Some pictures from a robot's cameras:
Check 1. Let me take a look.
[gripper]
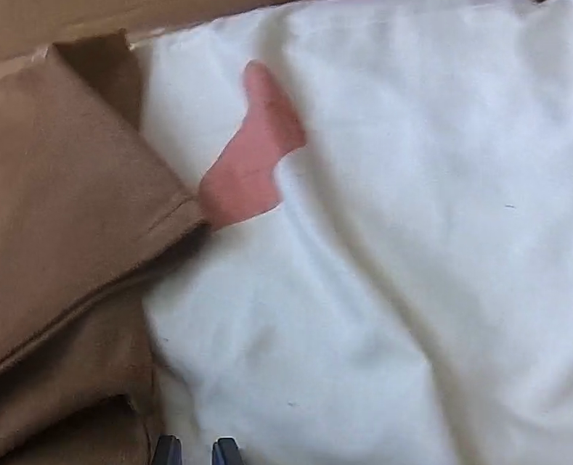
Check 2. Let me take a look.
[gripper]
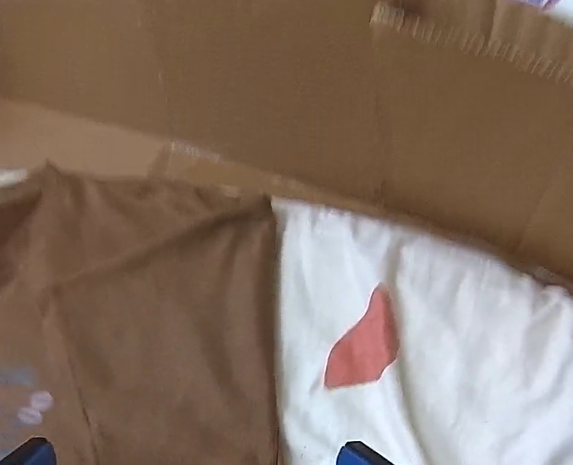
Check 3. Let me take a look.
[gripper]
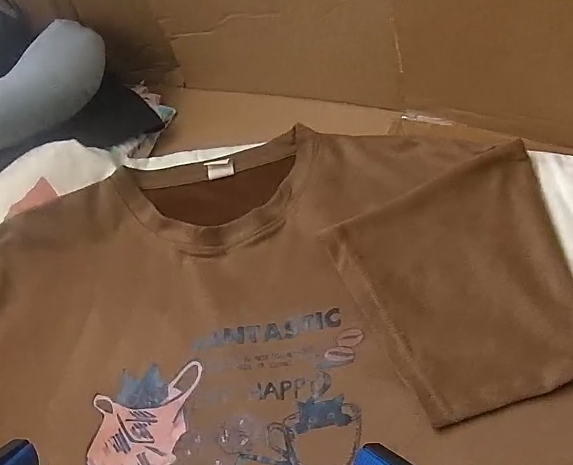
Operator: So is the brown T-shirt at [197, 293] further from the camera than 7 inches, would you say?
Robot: yes
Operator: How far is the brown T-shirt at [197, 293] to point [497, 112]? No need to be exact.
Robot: 13 inches
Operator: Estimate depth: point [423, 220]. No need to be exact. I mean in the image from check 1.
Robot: 7 inches
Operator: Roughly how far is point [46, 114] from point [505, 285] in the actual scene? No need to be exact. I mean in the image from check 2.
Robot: 20 inches
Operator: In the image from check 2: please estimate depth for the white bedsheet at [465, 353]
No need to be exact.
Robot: 14 inches
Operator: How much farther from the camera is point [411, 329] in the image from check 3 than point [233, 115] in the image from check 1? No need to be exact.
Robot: 5 inches
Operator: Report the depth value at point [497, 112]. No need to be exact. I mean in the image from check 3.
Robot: 19 inches
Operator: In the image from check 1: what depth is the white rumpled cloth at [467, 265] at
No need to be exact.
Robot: 6 inches
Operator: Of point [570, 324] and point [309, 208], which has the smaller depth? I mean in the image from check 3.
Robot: point [570, 324]
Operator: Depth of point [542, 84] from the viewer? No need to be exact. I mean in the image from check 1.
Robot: 7 inches
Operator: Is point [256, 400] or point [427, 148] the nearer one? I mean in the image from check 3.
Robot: point [256, 400]
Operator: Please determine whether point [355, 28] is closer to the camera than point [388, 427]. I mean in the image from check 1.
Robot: no
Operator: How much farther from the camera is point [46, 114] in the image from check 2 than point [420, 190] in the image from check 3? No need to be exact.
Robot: 6 inches
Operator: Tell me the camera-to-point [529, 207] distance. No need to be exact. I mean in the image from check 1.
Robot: 6 inches
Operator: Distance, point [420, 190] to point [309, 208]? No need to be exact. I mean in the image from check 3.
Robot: 4 inches
